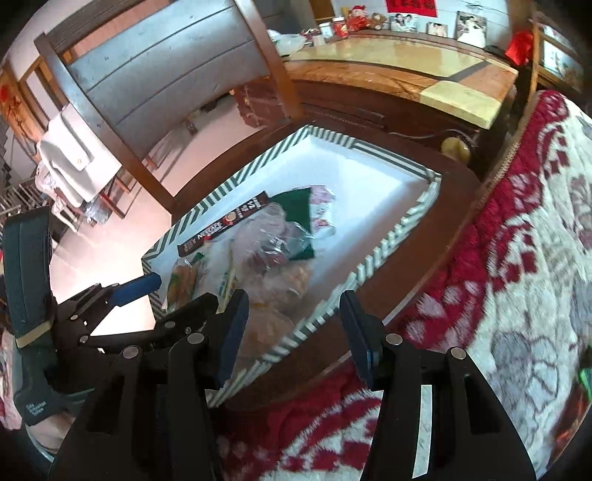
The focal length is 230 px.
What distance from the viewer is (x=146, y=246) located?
1084 mm

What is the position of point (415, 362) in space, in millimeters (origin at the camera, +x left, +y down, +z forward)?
(-42, 41, 61)

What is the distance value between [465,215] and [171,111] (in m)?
0.459

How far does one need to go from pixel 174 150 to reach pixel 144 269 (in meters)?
1.825

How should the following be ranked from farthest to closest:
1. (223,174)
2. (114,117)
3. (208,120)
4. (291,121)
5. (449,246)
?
1. (208,120)
2. (291,121)
3. (223,174)
4. (114,117)
5. (449,246)

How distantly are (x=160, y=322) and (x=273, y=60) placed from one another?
43.6 centimetres

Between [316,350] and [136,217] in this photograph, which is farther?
[136,217]

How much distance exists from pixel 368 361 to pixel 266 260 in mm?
141

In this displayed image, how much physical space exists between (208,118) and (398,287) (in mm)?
2237

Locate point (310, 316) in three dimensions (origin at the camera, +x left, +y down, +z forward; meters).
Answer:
(-0.013, 0.056, 0.163)

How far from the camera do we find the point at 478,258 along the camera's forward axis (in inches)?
7.32

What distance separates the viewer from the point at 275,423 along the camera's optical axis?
162 mm

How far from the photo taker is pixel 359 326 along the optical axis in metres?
0.085

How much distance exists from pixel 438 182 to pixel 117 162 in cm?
149.0

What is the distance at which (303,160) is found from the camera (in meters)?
0.324

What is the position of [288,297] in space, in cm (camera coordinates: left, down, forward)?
(0.3, 4.5, 18.1)

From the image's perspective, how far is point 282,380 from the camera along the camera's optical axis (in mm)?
173

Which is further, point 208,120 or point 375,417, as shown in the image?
point 208,120

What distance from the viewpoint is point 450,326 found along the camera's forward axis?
0.159 m

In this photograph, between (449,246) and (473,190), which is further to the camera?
(473,190)

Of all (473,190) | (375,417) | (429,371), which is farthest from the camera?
(473,190)

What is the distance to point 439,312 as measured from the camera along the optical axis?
0.173m

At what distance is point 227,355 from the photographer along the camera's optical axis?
0.076 meters
